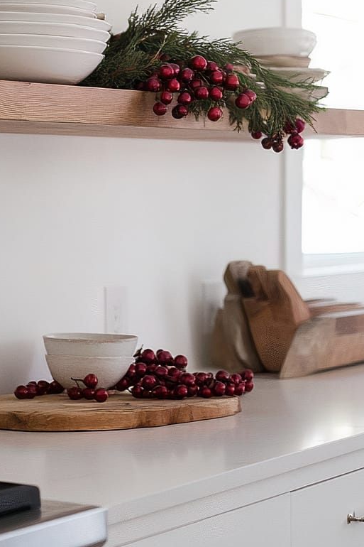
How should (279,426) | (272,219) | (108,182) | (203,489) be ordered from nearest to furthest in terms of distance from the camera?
(203,489), (279,426), (108,182), (272,219)

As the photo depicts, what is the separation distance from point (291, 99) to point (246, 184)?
0.53 meters

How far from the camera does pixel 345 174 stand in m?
3.20

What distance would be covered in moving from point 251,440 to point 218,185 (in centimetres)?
91

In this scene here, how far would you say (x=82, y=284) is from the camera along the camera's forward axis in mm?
2251

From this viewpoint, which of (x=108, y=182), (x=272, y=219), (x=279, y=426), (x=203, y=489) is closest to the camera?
(x=203, y=489)

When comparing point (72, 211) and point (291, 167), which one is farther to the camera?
point (291, 167)

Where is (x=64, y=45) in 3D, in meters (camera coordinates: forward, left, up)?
(1.76, 0.17, 0.34)

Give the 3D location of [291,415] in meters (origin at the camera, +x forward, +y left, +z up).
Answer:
(2.02, -0.18, -0.24)

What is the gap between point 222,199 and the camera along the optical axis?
103 inches

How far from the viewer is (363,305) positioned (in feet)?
9.12

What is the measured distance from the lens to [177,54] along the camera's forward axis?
200cm

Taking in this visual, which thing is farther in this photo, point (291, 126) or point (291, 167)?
point (291, 167)

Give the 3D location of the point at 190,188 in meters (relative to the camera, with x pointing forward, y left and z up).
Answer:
(2.51, -0.02, 0.18)

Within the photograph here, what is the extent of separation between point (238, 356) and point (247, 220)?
1.11ft

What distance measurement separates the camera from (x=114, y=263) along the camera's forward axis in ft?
7.63

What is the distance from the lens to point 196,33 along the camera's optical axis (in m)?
2.41

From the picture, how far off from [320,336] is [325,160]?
74cm

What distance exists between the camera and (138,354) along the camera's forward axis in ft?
7.04

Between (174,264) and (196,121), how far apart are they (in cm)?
50

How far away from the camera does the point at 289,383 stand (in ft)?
7.95

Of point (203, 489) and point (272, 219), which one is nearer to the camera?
point (203, 489)

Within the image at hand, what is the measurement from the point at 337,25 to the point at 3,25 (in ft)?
5.28
